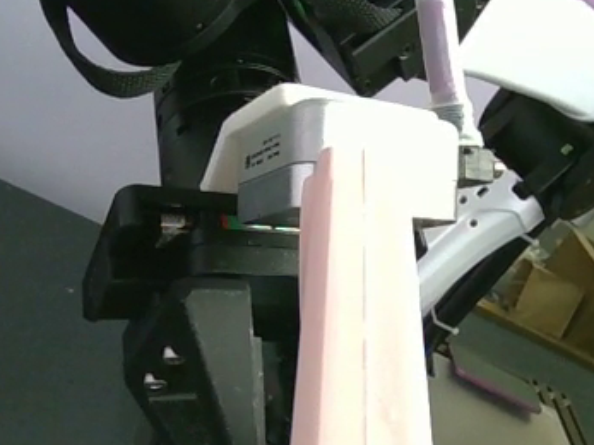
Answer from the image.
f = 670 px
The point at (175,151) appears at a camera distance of 23.2 cm.
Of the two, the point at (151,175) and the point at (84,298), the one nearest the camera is the point at (84,298).
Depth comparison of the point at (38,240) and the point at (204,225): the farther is the point at (38,240).
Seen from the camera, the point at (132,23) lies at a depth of 21.0 cm.
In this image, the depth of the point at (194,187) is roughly 21.9 cm.
